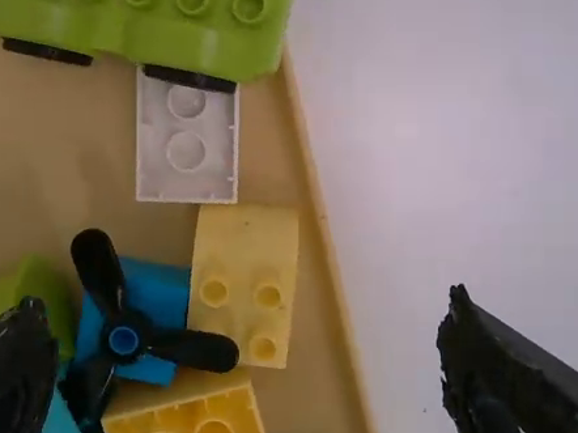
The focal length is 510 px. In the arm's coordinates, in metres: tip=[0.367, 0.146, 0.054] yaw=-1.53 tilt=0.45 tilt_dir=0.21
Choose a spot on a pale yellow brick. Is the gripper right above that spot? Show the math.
Pale yellow brick: pixel (250, 275)
Going straight down, the gripper lands at: (258, 252)
Gap right in the image ~ -0.003 m
Gap up in the image ~ -0.006 m
Image right, in the arm's axes = (cos(yaw), sin(yaw)) = (cos(-1.53), sin(-1.53)) = (0.041, -0.999)
Image up, in the arm's axes = (-sin(yaw), cos(yaw)) = (0.999, 0.041)
Move = gap right * image right + gap up * image up = -0.003 * (0.041, -0.999) + (-0.006) * (0.999, 0.041) = (-0.006, 0.003) m
New position = tip + move = (0.367, 0.146) + (-0.006, 0.003) = (0.361, 0.149) m
Distance to move = sqrt((-0.006)**2 + 0.003**2) = 0.007 m
Lined up (within 0.02 m)? 0.007 < 0.02, so yes
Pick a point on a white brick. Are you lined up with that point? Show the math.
White brick: pixel (186, 145)
Going straight down, the gripper lands at: (258, 252)
Gap right in the image ~ -0.024 m
Gap up in the image ~ 0.033 m
Image right, in the arm's axes = (cos(yaw), sin(yaw)) = (cos(-1.53), sin(-1.53)) = (0.041, -0.999)
Image up, in the arm's axes = (-sin(yaw), cos(yaw)) = (0.999, 0.041)
Move = gap right * image right + gap up * image up = -0.024 * (0.041, -0.999) + 0.033 * (0.999, 0.041) = (0.032, 0.025) m
New position = tip + move = (0.367, 0.146) + (0.032, 0.025) = (0.399, 0.171) m
Distance to move = sqrt(0.032**2 + 0.025**2) = 0.041 m
Lined up (within 0.02 m)? 0.041 >= 0.02, so no
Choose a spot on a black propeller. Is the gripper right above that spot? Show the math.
Black propeller: pixel (124, 339)
Going straight down, the gripper lands at: (258, 252)
Gap right in the image ~ -0.040 m
Gap up in the image ~ -0.023 m
Image right, in the arm's axes = (cos(yaw), sin(yaw)) = (cos(-1.53), sin(-1.53)) = (0.041, -0.999)
Image up, in the arm's axes = (-sin(yaw), cos(yaw)) = (0.999, 0.041)
Move = gap right * image right + gap up * image up = -0.040 * (0.041, -0.999) + (-0.023) * (0.999, 0.041) = (-0.025, 0.039) m
New position = tip + move = (0.367, 0.146) + (-0.025, 0.039) = (0.342, 0.185) m
Distance to move = sqrt((-0.025)**2 + 0.039**2) = 0.046 m
Lined up (within 0.02 m)? 0.046 >= 0.02, so no
